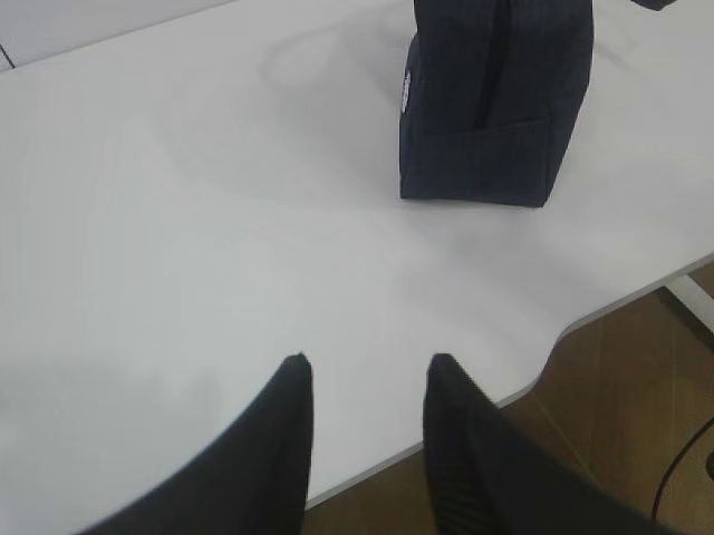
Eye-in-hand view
what depth is point (138,172) at
Answer in m. Leave out the unit. -> 0.542
What's the z-distance of point (100,174) from the camera? Answer in m. Leave out the unit. -> 0.546
Figure out the depth difference between point (147,155) and the closer point (144,469)
Answer in m. Leave out the unit. -> 0.189
Distance of point (677,226) from the lens? Answer in m. Leave out the unit. -> 0.453
What's the depth of point (155,118) in this frame? Answer in m. Leave out the unit. -> 0.589
What distance separates point (200,422) from the camera? Answer in m. Leave out the unit. -> 0.383
